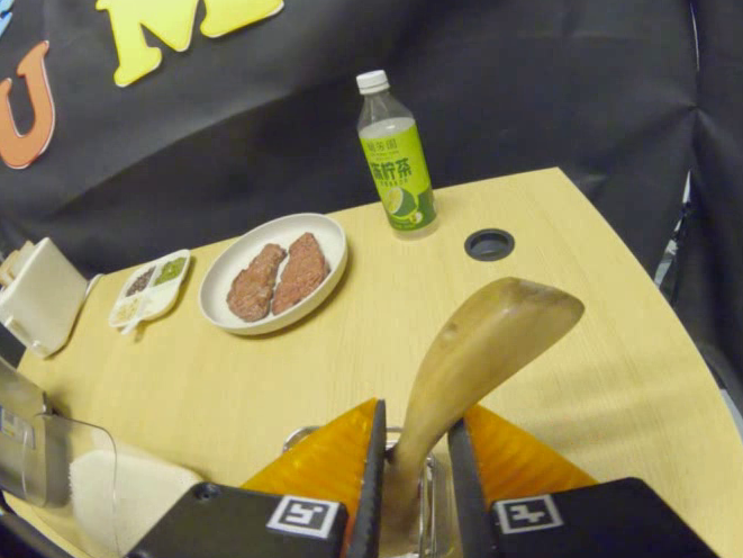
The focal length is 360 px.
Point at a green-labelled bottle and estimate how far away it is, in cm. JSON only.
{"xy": [392, 160], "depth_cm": 35.8}
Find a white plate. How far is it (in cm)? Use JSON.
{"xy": [274, 272], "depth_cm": 43.4}
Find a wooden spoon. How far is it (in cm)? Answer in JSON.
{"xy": [465, 368], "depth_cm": 9.6}
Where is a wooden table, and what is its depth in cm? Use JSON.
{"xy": [589, 379], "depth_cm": 23.7}
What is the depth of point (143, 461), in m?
0.20
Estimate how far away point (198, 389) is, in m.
0.32
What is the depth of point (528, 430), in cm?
22.0
